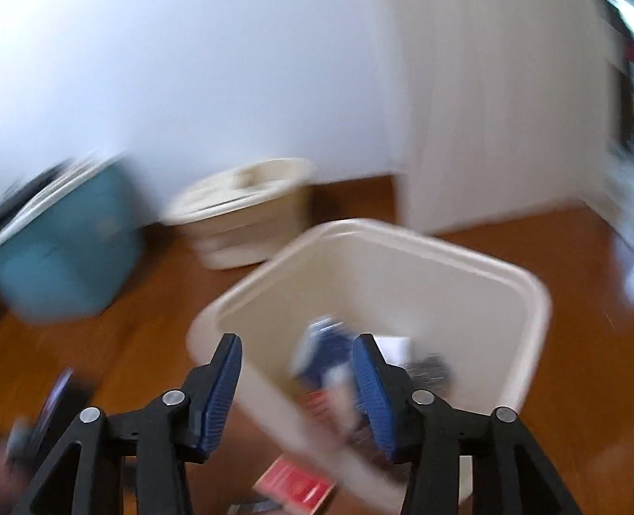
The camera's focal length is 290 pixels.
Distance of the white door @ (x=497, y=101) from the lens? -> 50.8cm.
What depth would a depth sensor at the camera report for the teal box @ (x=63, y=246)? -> 55.5cm.
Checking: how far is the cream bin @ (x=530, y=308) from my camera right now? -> 17.8cm.
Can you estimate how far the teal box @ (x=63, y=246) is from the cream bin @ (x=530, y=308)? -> 91.6cm.
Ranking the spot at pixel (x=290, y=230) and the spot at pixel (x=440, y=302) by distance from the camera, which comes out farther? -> The spot at pixel (x=290, y=230).
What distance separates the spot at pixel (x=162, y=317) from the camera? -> 63.9cm.
